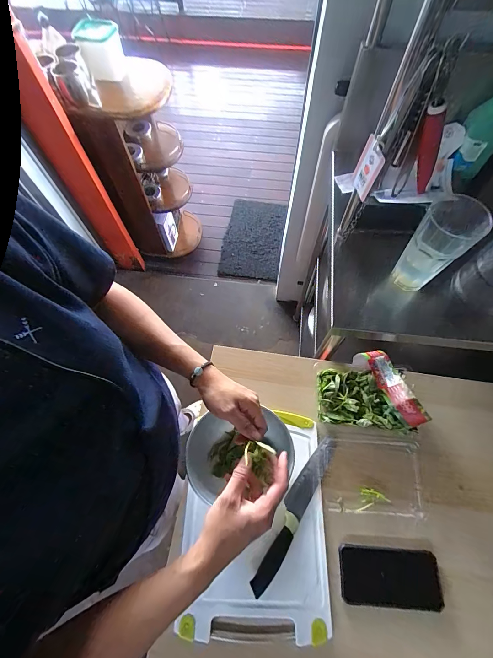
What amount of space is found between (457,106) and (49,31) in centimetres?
129.2

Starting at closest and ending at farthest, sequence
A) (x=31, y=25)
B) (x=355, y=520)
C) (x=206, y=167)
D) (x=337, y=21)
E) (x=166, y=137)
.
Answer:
(x=355, y=520) → (x=337, y=21) → (x=31, y=25) → (x=166, y=137) → (x=206, y=167)

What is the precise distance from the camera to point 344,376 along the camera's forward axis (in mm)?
644

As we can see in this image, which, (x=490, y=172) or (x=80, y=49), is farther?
(x=80, y=49)

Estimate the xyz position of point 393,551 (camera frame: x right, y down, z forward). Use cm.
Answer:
(25.9, 39.2, 52.0)

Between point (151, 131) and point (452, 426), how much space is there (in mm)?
1590

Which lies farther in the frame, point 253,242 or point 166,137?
point 253,242

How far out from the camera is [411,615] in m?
0.488

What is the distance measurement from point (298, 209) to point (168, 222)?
79.9 cm

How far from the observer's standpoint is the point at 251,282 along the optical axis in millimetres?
1685

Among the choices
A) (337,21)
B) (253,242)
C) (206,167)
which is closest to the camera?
(337,21)

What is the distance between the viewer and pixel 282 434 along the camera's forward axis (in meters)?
0.525

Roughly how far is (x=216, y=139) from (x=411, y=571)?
2.797 meters

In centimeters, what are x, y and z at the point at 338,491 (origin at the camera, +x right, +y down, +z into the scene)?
(17.4, 30.8, 56.0)

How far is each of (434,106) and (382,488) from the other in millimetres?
607

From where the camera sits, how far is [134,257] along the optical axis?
1.658 m

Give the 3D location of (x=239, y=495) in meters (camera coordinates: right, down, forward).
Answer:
(-0.008, 0.198, 0.350)

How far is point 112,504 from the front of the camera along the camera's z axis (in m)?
0.347

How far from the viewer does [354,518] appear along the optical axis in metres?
0.541

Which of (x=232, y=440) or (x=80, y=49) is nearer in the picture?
(x=232, y=440)

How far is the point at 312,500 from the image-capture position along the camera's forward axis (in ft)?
1.787

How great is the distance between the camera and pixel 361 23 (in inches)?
24.09

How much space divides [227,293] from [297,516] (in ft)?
4.063
